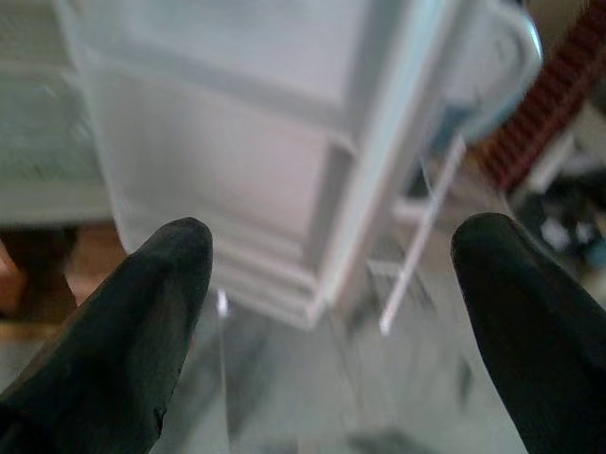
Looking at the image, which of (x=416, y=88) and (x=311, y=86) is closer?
(x=416, y=88)

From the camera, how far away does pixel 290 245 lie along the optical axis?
58.6 cm

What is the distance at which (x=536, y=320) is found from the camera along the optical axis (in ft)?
0.223

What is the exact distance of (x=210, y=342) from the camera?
845 mm

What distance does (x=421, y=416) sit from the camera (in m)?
0.825

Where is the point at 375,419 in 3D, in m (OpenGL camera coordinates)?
(0.158, -0.431, -0.805)

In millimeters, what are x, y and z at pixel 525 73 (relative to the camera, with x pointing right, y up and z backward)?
(308, 201, -515)

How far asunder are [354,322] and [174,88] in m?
0.720

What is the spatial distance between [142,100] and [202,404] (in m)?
0.601

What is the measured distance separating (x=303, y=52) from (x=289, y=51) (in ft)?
0.050

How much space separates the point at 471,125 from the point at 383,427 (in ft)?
2.088

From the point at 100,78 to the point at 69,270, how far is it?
44.6 cm

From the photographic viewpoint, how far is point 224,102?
382 mm

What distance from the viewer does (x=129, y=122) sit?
0.474 meters

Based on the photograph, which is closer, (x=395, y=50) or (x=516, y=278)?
(x=516, y=278)

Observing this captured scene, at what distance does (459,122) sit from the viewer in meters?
0.657

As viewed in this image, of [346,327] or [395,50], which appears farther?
[346,327]

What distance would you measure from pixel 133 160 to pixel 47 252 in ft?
1.758

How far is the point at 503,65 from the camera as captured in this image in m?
0.508

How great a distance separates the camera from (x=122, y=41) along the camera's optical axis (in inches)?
16.21

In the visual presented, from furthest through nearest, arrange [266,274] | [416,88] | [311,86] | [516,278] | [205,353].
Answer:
[205,353]
[266,274]
[311,86]
[416,88]
[516,278]

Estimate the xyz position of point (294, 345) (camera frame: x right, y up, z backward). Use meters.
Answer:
(-0.017, -0.292, -0.873)

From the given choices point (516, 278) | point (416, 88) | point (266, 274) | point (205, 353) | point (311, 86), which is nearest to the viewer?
point (516, 278)
